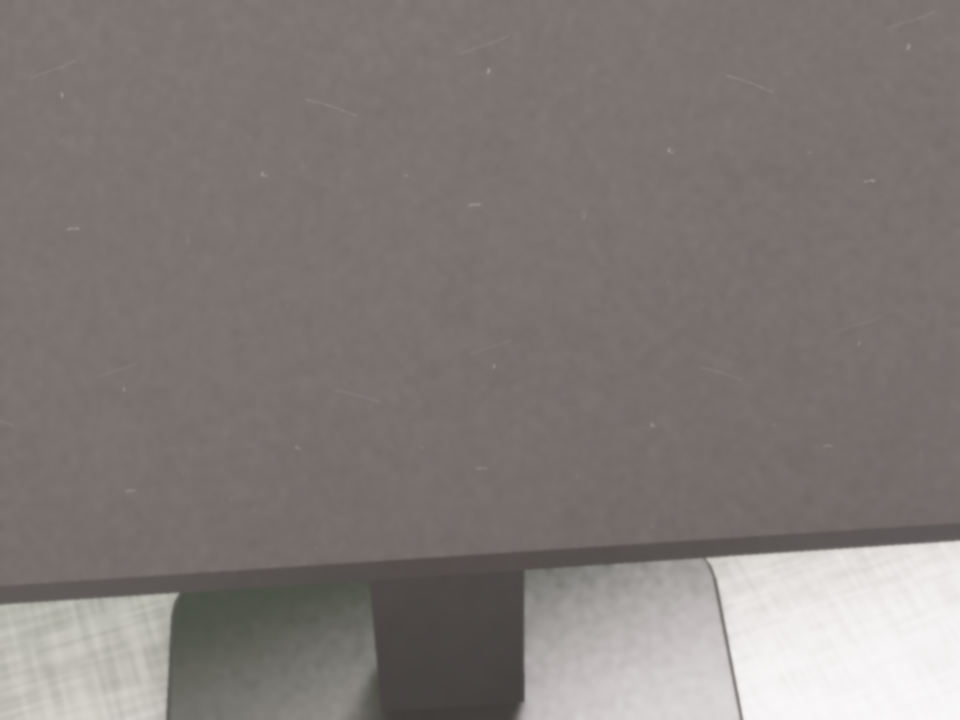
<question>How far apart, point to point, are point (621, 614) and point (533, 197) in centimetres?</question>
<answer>around 27.1 cm</answer>
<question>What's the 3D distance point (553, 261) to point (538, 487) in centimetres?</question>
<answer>around 10.2 cm</answer>
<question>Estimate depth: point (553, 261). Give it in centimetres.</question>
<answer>around 59.1 cm</answer>
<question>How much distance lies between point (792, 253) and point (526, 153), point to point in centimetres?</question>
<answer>around 9.1 cm</answer>
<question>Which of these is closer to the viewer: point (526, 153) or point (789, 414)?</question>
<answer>point (526, 153)</answer>
